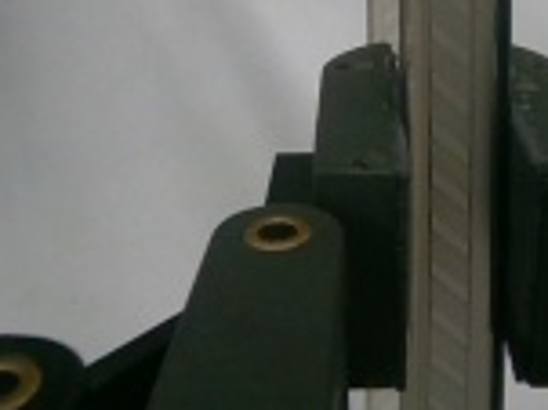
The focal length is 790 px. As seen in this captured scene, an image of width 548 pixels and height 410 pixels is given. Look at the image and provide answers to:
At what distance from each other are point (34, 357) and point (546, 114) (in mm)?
57

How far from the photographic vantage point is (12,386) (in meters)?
0.065

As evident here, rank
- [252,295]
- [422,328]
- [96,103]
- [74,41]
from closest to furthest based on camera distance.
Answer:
[252,295], [422,328], [96,103], [74,41]

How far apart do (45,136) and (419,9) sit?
21.2 centimetres

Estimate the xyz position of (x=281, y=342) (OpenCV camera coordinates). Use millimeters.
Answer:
(1, 10, 62)

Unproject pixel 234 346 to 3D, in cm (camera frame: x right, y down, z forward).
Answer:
(-0.3, 1.1, 6.2)

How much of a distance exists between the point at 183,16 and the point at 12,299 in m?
0.117

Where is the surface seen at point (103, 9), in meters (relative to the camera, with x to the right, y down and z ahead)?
(-0.064, -0.075, 0.306)

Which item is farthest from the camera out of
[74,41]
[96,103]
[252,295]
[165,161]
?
[74,41]

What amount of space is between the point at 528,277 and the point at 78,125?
21.9 cm

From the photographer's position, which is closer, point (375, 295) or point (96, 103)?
point (375, 295)

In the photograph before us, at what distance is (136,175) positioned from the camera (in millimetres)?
258

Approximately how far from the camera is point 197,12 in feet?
0.965

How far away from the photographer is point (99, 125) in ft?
0.897

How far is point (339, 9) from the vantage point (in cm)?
27.9

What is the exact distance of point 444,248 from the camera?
86 millimetres

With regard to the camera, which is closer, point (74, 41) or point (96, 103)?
point (96, 103)

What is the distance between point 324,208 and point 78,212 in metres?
0.187

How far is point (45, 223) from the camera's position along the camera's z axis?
25.6 centimetres

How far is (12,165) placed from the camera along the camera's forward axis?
0.273 meters

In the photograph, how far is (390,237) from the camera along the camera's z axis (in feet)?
0.258

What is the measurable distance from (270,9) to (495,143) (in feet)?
0.701
